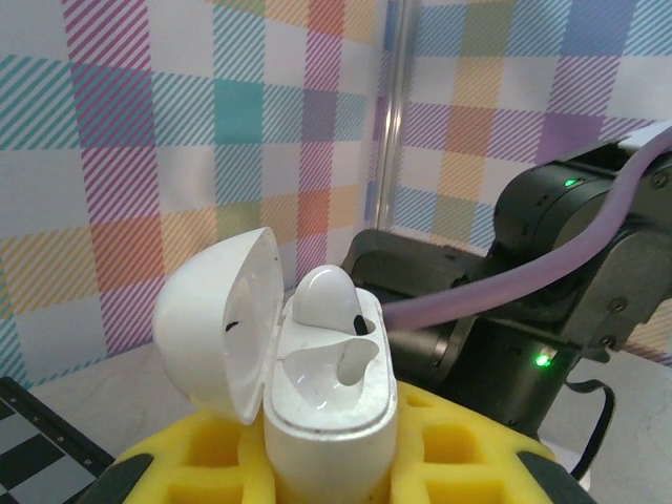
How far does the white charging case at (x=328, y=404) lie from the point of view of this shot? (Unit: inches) 2.2 in.
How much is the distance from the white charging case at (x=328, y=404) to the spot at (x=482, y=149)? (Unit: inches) 32.1 in.
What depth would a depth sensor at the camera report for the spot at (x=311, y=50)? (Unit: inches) 26.4 in.
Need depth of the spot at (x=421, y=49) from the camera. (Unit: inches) 32.2 in.
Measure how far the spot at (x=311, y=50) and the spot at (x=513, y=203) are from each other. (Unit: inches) 22.4 in.
